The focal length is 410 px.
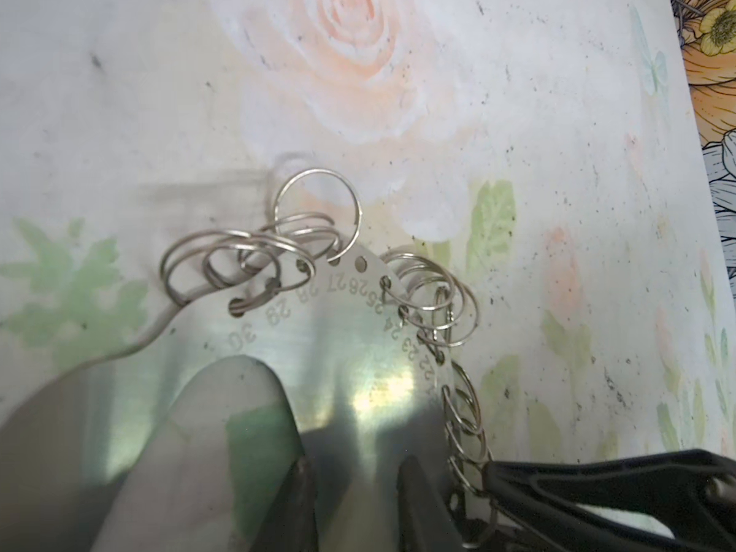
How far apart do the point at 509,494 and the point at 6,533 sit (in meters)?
0.11

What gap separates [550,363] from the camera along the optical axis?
192mm

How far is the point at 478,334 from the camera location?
0.16 metres

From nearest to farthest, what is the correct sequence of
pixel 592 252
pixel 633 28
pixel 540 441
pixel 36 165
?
pixel 36 165, pixel 540 441, pixel 592 252, pixel 633 28

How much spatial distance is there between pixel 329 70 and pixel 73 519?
0.12 metres

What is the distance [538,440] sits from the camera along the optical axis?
17.7cm

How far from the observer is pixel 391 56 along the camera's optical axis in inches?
5.51

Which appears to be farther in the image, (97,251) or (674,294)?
(674,294)

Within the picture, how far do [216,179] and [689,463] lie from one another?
6.30 inches

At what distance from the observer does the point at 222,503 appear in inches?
3.52

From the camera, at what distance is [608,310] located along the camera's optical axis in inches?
9.69

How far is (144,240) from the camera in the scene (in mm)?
83

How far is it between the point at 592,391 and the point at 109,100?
0.23 m

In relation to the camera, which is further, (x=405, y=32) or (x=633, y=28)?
(x=633, y=28)

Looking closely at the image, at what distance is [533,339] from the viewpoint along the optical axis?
184 millimetres

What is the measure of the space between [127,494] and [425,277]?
0.10 metres

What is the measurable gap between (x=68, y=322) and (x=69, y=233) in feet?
0.05

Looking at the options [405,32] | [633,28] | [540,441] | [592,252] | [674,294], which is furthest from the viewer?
[633,28]

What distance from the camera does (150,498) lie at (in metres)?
0.08

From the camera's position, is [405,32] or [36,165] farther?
[405,32]

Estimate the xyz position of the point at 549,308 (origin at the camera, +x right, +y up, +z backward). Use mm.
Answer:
(84, -14, -197)

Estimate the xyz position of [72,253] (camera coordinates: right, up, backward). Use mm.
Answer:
(-55, 4, -75)

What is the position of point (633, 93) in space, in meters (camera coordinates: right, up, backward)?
(0.219, 0.142, -0.338)
